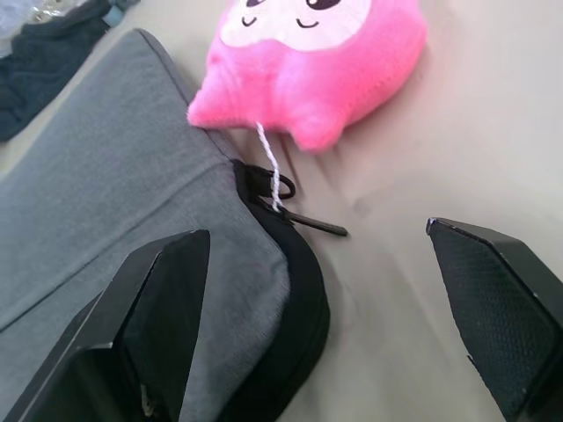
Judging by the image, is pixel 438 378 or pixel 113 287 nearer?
pixel 113 287

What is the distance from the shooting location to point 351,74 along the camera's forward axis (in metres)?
0.136

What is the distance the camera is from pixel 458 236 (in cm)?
8.5

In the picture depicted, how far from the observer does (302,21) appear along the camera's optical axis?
0.467ft

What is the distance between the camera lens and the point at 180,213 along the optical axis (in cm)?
14.4

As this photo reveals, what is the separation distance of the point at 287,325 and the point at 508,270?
6.7 cm

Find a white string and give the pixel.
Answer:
[275, 176]

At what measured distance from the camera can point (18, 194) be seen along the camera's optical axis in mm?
199

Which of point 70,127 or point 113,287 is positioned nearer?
point 113,287

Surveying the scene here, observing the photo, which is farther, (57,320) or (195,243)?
(57,320)

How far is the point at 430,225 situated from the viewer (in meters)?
0.102

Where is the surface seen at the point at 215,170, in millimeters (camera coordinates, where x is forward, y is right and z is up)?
(145, -28, 16)

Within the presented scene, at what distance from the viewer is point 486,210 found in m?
0.125

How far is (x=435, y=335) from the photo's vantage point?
0.112 meters

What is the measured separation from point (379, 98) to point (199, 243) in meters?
0.099

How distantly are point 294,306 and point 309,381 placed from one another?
36 mm

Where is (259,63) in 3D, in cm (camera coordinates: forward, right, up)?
(14.7, -0.9, 6.3)

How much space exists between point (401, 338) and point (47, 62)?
58.3 cm
